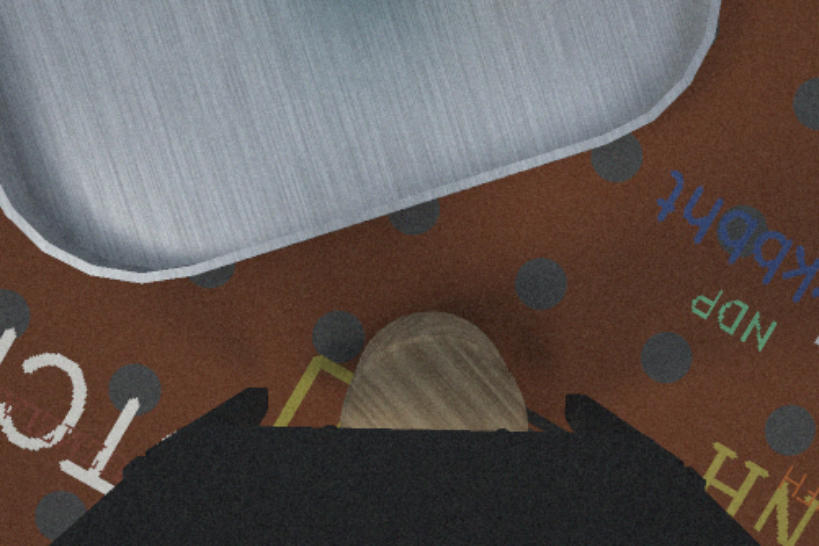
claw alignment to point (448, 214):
Right by 1 cm, up by 6 cm
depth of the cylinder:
13 cm
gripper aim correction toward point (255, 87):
Left by 5 cm, up by 10 cm
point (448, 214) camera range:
16 cm
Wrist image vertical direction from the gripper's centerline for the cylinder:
Up
